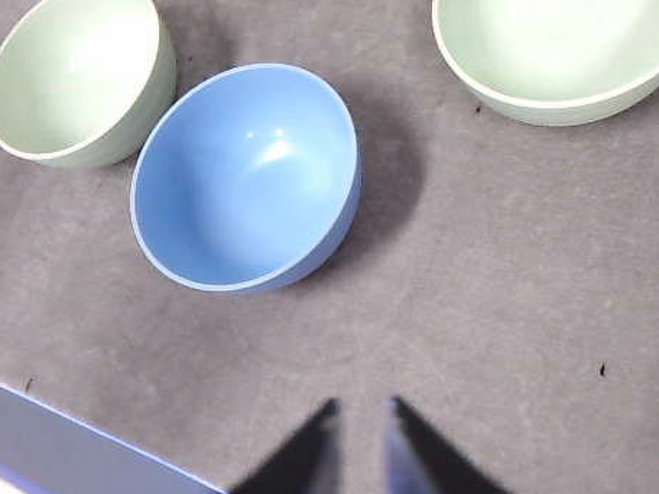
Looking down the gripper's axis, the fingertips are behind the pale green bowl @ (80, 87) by 38 centimeters.
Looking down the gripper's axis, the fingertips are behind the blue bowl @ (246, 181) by 30 centimeters.
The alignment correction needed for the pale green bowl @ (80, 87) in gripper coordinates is 21 centimeters left and 4 centimeters up.
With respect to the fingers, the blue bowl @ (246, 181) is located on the left.
